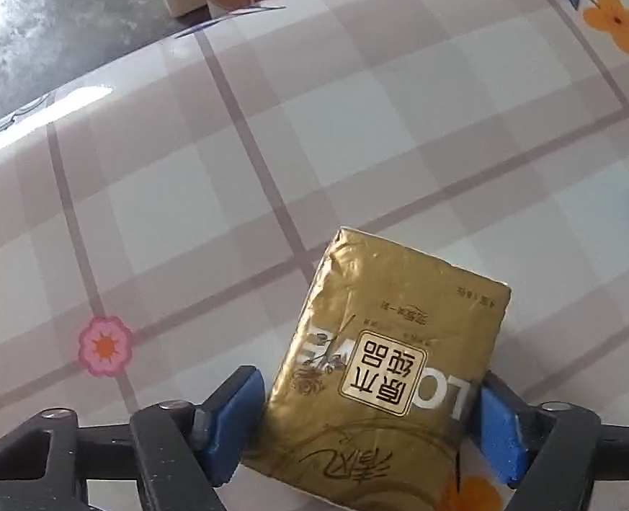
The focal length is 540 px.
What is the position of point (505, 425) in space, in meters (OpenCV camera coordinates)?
(0.039, 0.036, 0.104)

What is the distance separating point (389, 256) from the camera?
13.9 centimetres

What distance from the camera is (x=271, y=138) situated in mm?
185

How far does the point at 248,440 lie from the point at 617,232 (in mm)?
139

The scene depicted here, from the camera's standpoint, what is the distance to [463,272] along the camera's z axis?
13.8 centimetres

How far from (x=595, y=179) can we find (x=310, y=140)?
10.3 cm

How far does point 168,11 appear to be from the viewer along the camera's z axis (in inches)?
29.50

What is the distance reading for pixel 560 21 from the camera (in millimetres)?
194

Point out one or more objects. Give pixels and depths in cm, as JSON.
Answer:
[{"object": "floral checked tablecloth", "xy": [364, 104], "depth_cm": 18.7}]

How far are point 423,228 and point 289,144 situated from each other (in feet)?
0.18

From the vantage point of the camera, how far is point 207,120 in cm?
18.9

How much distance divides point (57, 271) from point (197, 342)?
60 millimetres

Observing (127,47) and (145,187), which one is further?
(127,47)

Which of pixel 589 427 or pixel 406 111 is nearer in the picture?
pixel 589 427

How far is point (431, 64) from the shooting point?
0.626 feet

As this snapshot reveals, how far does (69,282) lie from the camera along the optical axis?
0.17 meters

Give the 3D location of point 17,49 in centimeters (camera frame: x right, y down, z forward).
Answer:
(-52.1, -35.1, 78.4)

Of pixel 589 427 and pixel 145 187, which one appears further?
pixel 145 187
